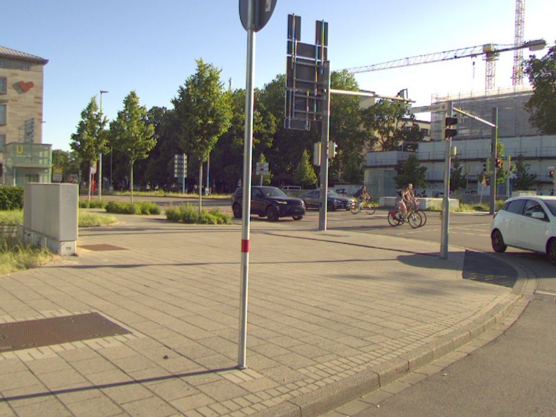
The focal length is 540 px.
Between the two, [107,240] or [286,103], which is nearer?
[107,240]

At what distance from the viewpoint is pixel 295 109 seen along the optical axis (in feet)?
66.6

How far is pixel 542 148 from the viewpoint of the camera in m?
69.5

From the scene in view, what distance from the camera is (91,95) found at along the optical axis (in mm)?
32929

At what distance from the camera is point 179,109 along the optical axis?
22054 mm

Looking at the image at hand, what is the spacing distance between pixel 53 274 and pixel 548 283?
8138mm

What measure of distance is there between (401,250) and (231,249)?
13.9 ft

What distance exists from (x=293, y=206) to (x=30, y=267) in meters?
18.6

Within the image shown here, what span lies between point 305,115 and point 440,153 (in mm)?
63285

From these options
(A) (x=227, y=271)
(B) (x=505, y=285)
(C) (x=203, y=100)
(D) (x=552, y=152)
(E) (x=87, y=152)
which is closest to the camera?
(A) (x=227, y=271)

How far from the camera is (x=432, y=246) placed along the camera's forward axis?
1494 centimetres

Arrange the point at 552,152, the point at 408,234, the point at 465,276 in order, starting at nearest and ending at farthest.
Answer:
1. the point at 465,276
2. the point at 408,234
3. the point at 552,152

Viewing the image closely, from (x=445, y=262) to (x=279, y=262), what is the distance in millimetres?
3702

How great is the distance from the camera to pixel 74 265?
8484 mm

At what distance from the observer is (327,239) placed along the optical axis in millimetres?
15624

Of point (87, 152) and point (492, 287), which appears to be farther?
point (87, 152)

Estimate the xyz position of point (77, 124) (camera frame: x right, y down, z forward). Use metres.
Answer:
(-12.70, -5.11, 32.79)

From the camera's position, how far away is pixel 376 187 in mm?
75297

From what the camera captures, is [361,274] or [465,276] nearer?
[361,274]

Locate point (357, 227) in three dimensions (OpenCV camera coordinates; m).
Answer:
(2.96, 0.71, 21.27)

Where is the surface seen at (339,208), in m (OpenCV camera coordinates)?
(3.84, -0.01, 35.62)

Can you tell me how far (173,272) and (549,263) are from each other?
841cm

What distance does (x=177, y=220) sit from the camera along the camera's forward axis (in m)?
20.2
